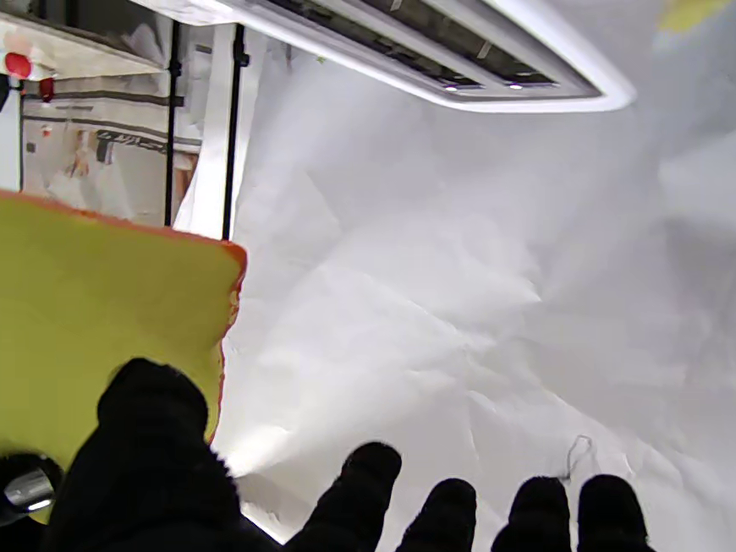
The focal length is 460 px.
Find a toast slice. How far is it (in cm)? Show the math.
Pixel: (53, 313)
Endpoints: (30, 451), (75, 209)
Size in the image = √((75 − 30)² + (451 − 209)²) = 246 px
Real size ≈ 9.2 cm
Depth = focal length × real size / size in the image = 460 × 9.2 / 246 = 17.2 cm
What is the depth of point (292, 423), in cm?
106.2
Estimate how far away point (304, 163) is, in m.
0.929
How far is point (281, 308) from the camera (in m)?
0.999
